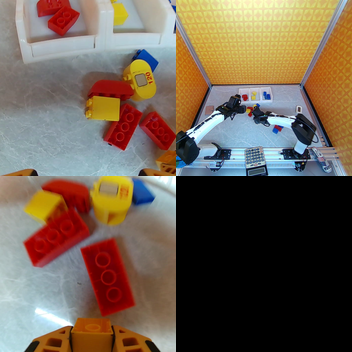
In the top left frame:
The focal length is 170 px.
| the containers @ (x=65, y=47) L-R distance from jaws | 1.4 cm to the left. |
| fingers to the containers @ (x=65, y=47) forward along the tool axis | 17.1 cm. |
